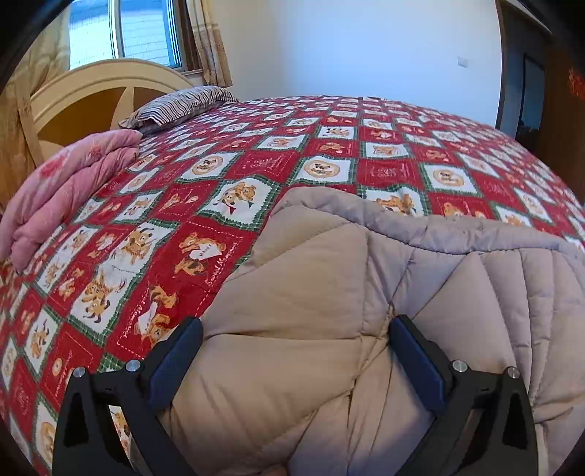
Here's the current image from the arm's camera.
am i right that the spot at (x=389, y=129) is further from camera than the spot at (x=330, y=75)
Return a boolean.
false

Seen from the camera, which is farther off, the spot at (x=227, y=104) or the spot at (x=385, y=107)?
spot at (x=227, y=104)

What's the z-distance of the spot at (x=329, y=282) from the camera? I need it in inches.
3.9

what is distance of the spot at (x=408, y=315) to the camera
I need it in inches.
3.8

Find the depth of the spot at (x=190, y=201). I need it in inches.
10.6

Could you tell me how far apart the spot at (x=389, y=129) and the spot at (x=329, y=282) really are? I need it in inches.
20.3

